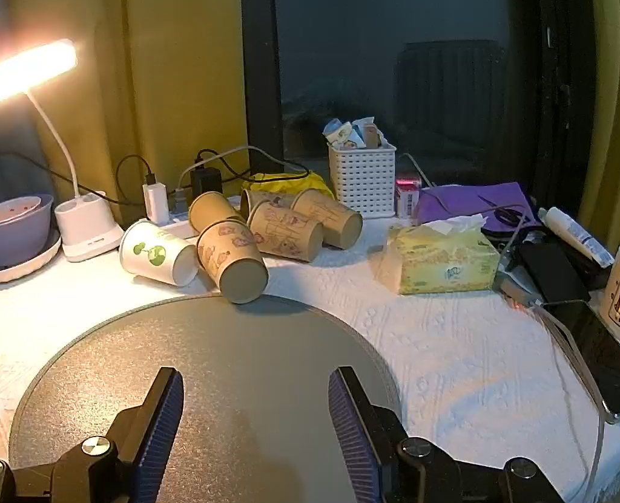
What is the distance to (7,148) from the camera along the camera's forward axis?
0.46 m

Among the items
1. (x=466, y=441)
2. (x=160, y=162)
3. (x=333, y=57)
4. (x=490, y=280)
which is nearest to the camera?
(x=466, y=441)

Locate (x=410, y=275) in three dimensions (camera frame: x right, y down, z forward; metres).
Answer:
(0.109, 0.025, 0.391)

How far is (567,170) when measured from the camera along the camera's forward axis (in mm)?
878

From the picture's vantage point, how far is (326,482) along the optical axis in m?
0.20

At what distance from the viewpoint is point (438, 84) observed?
786 millimetres

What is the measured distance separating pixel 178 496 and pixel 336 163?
1.655 feet

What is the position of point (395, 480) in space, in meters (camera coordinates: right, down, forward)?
(0.021, 0.049, 0.069)

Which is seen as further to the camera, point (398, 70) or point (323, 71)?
point (398, 70)

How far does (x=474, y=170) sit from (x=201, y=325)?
2.852 ft

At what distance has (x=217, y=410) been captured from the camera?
0.25 meters

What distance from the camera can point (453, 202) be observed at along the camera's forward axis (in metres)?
0.57

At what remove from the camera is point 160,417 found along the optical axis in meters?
0.09

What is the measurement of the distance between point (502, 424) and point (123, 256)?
43.4cm

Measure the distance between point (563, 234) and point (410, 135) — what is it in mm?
455

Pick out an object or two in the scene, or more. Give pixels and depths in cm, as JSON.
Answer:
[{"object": "round grey mat", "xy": [200, 366], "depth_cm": 29.7}]

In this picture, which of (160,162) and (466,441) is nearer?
(466,441)

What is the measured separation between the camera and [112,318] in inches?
13.98
